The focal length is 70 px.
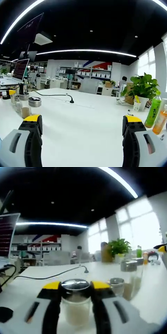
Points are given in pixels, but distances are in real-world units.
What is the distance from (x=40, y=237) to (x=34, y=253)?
4.130ft

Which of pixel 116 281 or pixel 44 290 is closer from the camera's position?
pixel 44 290

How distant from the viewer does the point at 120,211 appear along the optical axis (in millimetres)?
2443

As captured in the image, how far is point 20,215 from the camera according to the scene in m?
1.980

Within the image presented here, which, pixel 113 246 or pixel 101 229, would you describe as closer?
pixel 113 246

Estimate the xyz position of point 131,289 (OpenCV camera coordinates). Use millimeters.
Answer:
(148, 116, 159)

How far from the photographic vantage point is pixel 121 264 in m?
0.190

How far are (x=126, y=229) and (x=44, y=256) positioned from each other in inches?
121.90

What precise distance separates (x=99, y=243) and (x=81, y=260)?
5.359 ft

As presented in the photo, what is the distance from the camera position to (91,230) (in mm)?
4409

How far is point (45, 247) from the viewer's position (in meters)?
4.502

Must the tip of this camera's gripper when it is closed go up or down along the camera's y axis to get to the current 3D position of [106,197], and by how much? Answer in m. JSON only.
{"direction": "up", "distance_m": 1.924}

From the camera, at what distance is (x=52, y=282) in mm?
354

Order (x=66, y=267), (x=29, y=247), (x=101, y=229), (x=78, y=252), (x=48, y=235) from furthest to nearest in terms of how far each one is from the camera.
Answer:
1. (x=48, y=235)
2. (x=29, y=247)
3. (x=101, y=229)
4. (x=78, y=252)
5. (x=66, y=267)

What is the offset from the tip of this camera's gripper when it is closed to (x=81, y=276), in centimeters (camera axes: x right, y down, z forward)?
(0.3, 12.9, 36.0)

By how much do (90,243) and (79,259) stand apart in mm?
2025

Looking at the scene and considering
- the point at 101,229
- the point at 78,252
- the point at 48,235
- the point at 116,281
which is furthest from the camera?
the point at 48,235

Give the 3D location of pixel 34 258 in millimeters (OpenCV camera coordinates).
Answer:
(-3267, 569, 4064)

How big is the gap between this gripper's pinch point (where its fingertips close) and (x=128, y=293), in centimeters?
17.5

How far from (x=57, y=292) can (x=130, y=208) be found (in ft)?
10.293

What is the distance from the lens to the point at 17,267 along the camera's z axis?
2312 mm

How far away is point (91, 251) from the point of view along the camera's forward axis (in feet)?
14.599

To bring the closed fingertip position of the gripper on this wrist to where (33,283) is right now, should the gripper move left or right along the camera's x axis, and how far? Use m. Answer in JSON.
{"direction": "left", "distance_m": 0.245}

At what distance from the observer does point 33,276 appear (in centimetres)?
41.0

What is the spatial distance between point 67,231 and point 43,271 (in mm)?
5093

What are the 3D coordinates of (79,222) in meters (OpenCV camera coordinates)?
(-0.223, -1.565, 3.850)
